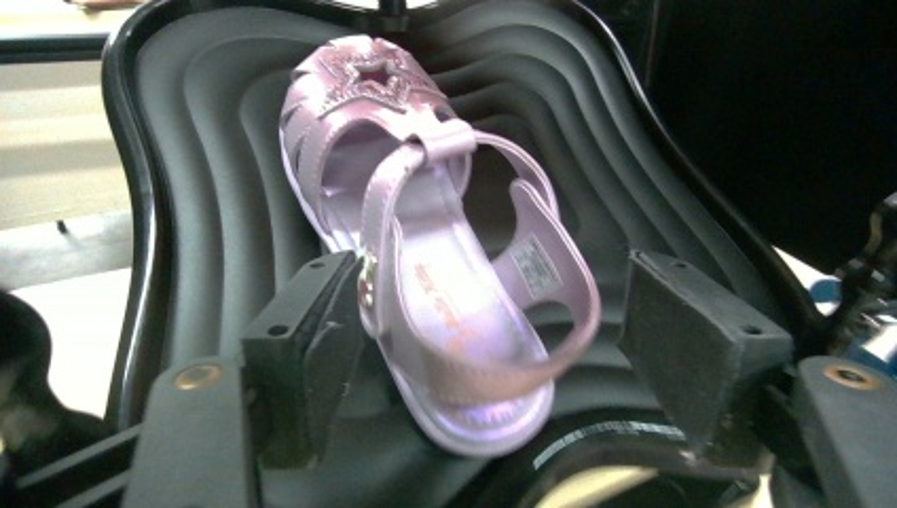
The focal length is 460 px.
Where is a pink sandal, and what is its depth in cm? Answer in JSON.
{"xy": [462, 318], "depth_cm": 16.7}
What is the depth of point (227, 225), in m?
0.19
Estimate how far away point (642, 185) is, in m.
0.25
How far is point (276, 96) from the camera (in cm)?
22.7
